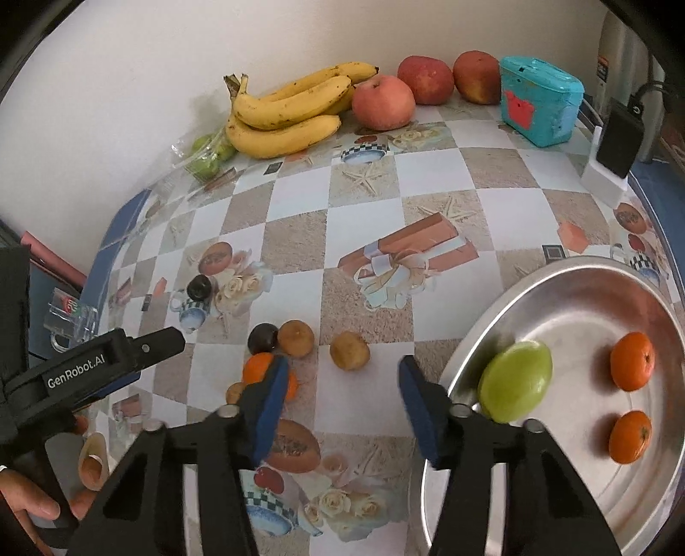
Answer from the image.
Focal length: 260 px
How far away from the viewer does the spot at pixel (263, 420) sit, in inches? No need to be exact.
approximately 3 in
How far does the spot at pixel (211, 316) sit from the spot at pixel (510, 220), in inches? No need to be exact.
approximately 11 in
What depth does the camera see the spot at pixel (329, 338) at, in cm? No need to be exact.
approximately 19 cm
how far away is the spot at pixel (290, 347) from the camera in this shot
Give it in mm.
approximately 171 mm
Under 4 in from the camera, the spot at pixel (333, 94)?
no
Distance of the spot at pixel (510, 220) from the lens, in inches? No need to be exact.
approximately 7 in
